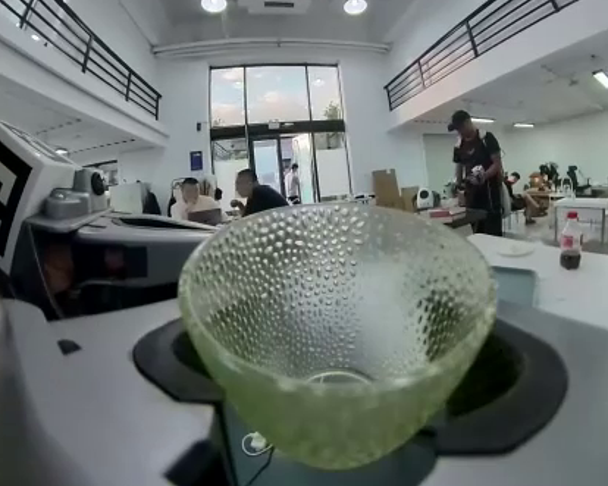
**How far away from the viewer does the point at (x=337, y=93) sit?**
That's 5.004 metres.

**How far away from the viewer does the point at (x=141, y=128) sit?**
That's 3.579 metres.

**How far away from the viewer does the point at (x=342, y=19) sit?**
That's 3.733 metres.

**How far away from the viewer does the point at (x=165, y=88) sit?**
That's 4.265 metres.

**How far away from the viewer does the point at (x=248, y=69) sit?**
That's 4.622 metres.

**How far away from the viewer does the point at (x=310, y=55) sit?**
That's 4.480 metres.

